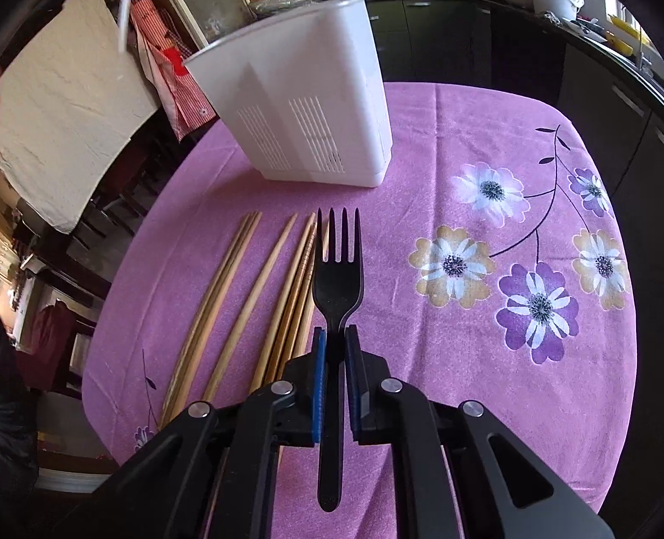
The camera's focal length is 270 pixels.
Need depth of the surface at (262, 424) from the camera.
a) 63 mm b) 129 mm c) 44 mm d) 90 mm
a

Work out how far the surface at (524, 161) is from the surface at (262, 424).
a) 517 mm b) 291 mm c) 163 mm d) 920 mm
b

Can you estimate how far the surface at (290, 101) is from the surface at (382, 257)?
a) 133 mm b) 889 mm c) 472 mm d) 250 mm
a

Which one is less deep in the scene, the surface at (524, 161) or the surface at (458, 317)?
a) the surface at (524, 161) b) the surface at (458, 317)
b

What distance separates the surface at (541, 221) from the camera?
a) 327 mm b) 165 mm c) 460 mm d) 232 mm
b

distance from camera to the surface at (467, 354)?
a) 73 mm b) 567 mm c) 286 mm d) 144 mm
d

